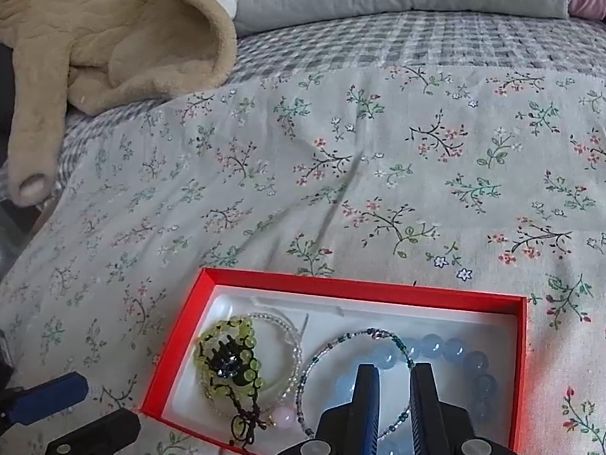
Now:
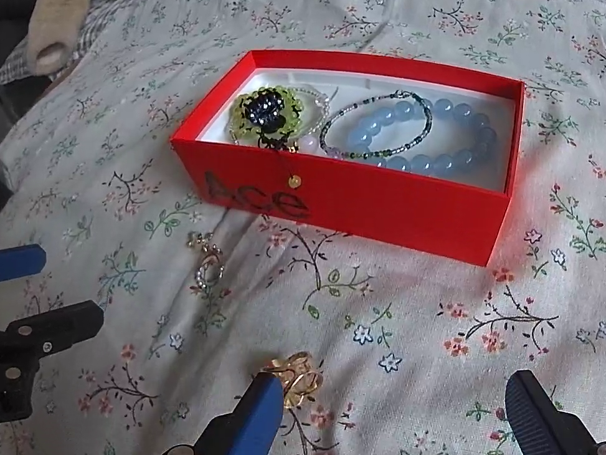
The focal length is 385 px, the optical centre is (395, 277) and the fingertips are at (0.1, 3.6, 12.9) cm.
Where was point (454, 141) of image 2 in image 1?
[448, 392]
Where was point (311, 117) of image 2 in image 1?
[283, 365]
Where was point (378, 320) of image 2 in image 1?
out of view
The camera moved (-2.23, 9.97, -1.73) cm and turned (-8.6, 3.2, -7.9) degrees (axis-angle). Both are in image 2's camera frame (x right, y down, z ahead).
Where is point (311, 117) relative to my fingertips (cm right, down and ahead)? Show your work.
Match in image 1: (283, 365)
Lens distortion: too large to triangulate
Estimated depth ≈ 20.6 cm
Right of the camera ≈ -4.8 cm
Down from the camera ≈ -9.3 cm
From the fingertips = (right, down, depth) - fingertips = (-4.8, -9.3, 20.6) - (0.1, 3.6, 12.9) = (-4.9, -12.9, 7.7) cm
If I closed now, would that point be between the fingertips? no
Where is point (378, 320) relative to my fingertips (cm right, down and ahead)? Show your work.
Match in image 1: out of view, so can't triangulate
Estimated depth ≈ 18.0 cm
Right of the camera = (x - centre x) × depth / focal length = (378 - 395) × 18.0 / 385 = -0.8 cm
Down from the camera = (y - centre y) × depth / focal length = (320 - 277) × 18.0 / 385 = 2.0 cm
From the fingertips = (right, down, depth) - fingertips = (-0.8, 2.0, 18.0) - (0.1, 3.6, 12.9) = (-0.9, -1.6, 5.1) cm
If I closed now, would that point be between the fingertips? no
